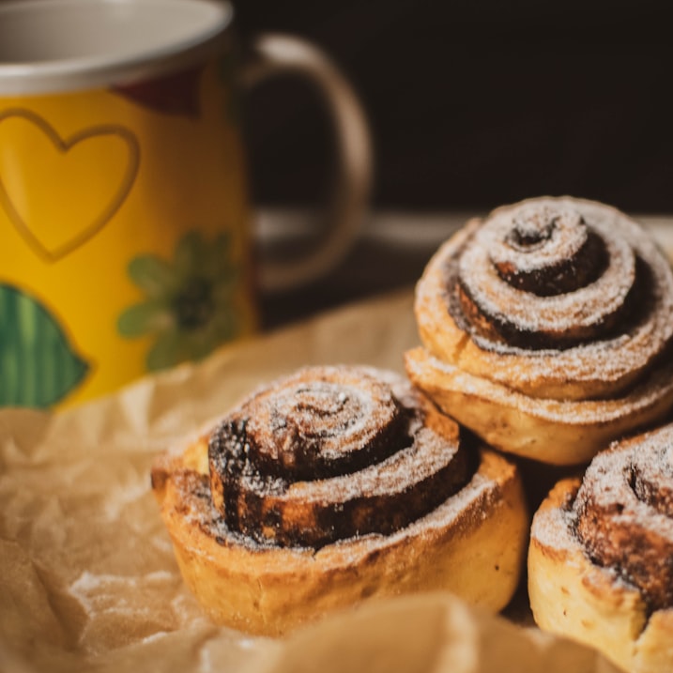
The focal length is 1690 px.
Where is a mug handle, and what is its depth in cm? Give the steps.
Position in the image: (346, 158)
Edges: (307, 41), (328, 272)
Size in pixels = sqrt((328 - 307)**2 + (272 - 41)**2) = 232 px
True size ~ 6.4 cm
Distance = focal length * true size / size in pixels = 1690 * 6.4 / 232 = 46.6 cm
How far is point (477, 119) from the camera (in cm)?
62.3
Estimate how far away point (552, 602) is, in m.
0.33
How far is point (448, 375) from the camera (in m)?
0.35
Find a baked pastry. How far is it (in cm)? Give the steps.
Position in the image: (337, 504)
Edges: (160, 504), (523, 501)
Size in pixels = sqrt((523 - 160)**2 + (504 - 501)**2) = 363 px
True size ~ 7.2 cm
Distance = focal length * true size / size in pixels = 1690 * 7.2 / 363 = 33.5 cm
